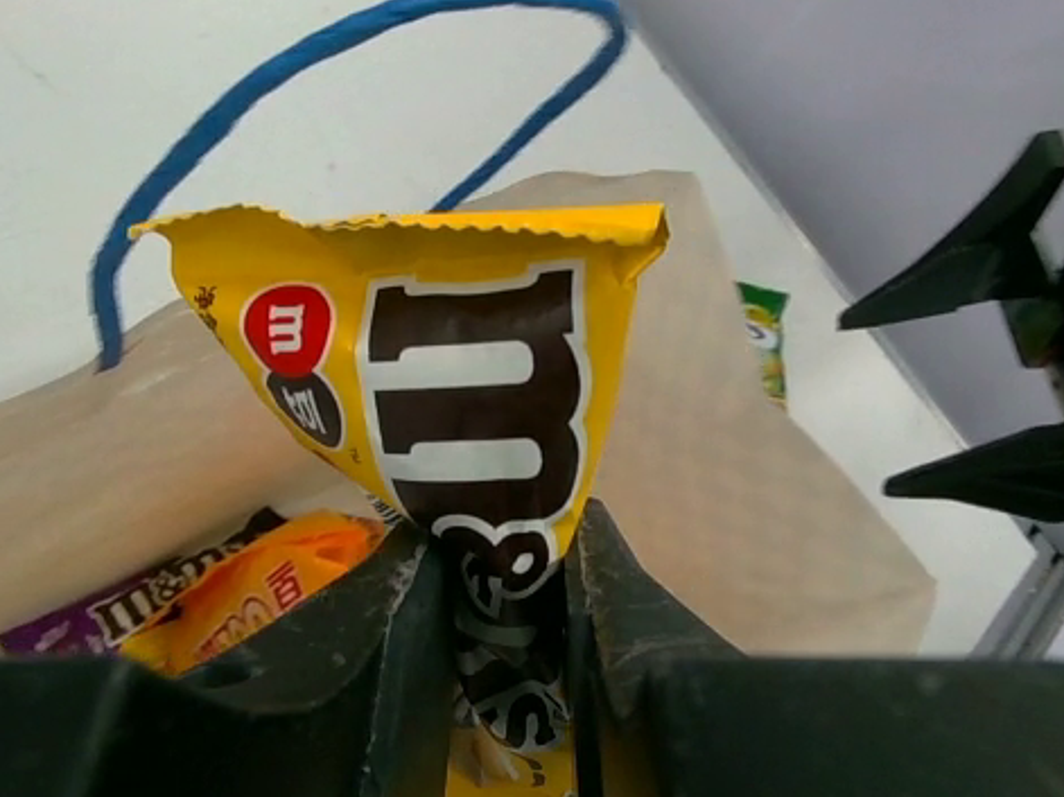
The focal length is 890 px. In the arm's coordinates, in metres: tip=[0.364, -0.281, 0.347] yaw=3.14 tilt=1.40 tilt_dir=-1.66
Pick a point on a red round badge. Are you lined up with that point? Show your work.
Red round badge: pixel (288, 330)
Where the gripper would land if lowered vertically: (516, 517)
Offset right in the image ≈ -0.043 m
Offset up in the image ≈ 0.013 m
Image right, in the arm's axes = (cos(yaw), sin(yaw)) = (cos(3.14), sin(3.14)) = (-1.000, 0.002)
Image up, in the arm's axes = (-sin(yaw), cos(yaw)) = (-0.002, -1.000)
Move = offset right * image right + offset up * image up = -0.043 * (-1.000, 0.002) + 0.013 * (-0.002, -1.000) = (0.043, -0.013) m
Goal = tip + move = (0.364, -0.281) + (0.043, -0.013) = (0.407, -0.294) m
Length of the move = sqrt(0.043^2 + (-0.013)^2) = 0.045 m
Lined up (within 0.02 m)? 0.045 >= 0.02, so no
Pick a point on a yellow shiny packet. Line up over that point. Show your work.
Yellow shiny packet: pixel (464, 412)
Where the gripper would land if lowered vertically: (516, 517)
Offset right in the image ≈ -0.020 m
Offset up in the image ≈ 0.001 m
Image right, in the arm's axes = (cos(yaw), sin(yaw)) = (cos(3.14), sin(3.14)) = (-1.000, 0.002)
Image up, in the arm's axes = (-sin(yaw), cos(yaw)) = (-0.002, -1.000)
Move = offset right * image right + offset up * image up = -0.020 * (-1.000, 0.002) + 0.001 * (-0.002, -1.000) = (0.020, -0.001) m
Goal = tip + move = (0.364, -0.281) + (0.020, -0.001) = (0.384, -0.282) m
Length of the move = sqrt(0.020^2 + (-0.001)^2) = 0.02002 m
Lined up to begin with (within 0.02 m)? 0.02002 >= 0.02, so no
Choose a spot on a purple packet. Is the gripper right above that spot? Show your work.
Purple packet: pixel (93, 619)
Where the gripper would land if lowered vertically: (516, 517)
Offset right in the image ≈ -0.069 m
Offset up in the image ≈ 0.046 m (as if seen from straight overhead; perspective puts the point's pixel below the landing spot)
Image right, in the arm's axes = (cos(yaw), sin(yaw)) = (cos(3.14), sin(3.14)) = (-1.000, 0.002)
Image up, in the arm's axes = (-sin(yaw), cos(yaw)) = (-0.002, -1.000)
Move = offset right * image right + offset up * image up = -0.069 * (-1.000, 0.002) + 0.046 * (-0.002, -1.000) = (0.069, -0.046) m
Goal = tip + move = (0.364, -0.281) + (0.069, -0.046) = (0.433, -0.327) m
Length of the move = sqrt(0.069^2 + (-0.046)^2) = 0.083 m
Lined up (within 0.02 m)? 0.083 >= 0.02, so no
